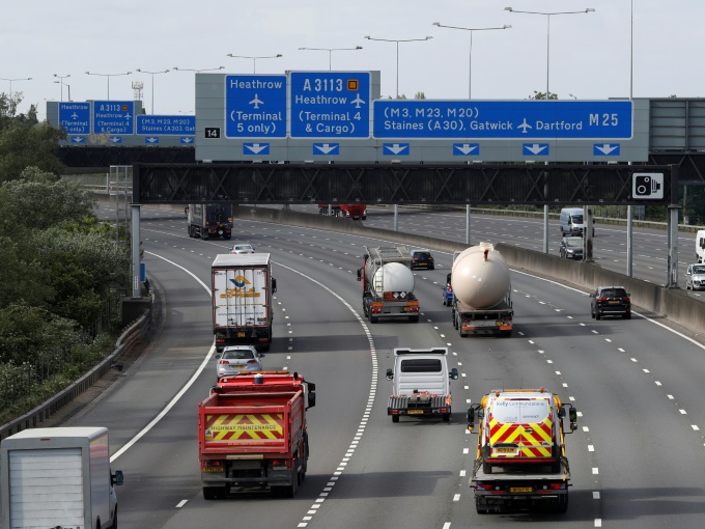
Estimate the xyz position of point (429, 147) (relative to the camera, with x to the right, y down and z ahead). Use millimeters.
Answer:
(3866, -5838, 73047)

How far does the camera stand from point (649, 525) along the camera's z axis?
29.6m

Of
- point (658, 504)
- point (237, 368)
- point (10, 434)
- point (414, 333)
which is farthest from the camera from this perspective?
point (414, 333)

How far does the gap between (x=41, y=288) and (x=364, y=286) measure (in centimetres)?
1616

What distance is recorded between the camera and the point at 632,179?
74.9 metres

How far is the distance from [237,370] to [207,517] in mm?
22862

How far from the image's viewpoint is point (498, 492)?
29.8 m

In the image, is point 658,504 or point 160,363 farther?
point 160,363

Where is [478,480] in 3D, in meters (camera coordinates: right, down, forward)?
(2.57, 4.41, 29.80)

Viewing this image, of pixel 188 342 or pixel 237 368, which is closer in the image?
pixel 237 368

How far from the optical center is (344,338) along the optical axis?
2635 inches

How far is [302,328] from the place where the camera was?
71261mm

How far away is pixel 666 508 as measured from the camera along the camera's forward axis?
31.5 metres

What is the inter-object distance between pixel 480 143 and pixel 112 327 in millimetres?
20504

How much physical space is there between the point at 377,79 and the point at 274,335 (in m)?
13.7

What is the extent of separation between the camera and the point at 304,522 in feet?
99.7

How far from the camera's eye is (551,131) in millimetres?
72771

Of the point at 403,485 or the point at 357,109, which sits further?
the point at 357,109

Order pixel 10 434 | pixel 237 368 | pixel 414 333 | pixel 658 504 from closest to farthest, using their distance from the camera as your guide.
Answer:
1. pixel 658 504
2. pixel 10 434
3. pixel 237 368
4. pixel 414 333

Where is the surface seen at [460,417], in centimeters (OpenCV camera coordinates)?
(342, 482, 4602)

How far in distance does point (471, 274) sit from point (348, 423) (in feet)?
67.4

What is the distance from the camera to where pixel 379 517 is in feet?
101

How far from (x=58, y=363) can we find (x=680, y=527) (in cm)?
3438
